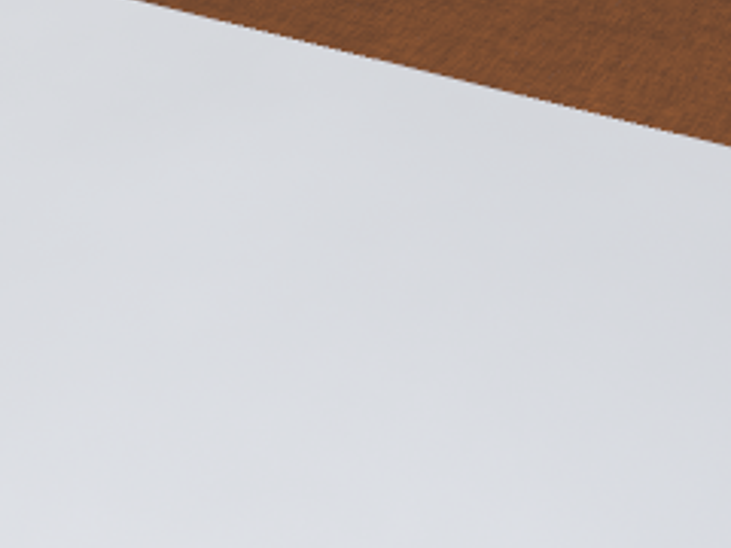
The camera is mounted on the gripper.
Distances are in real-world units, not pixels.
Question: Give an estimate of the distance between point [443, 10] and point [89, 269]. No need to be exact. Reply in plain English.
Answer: My estimate is 140 centimeters.

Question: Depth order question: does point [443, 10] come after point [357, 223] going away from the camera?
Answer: yes

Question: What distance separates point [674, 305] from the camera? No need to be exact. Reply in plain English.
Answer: That's 21 centimeters.

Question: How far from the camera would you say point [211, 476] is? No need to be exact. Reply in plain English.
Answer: Maybe 19 centimeters.

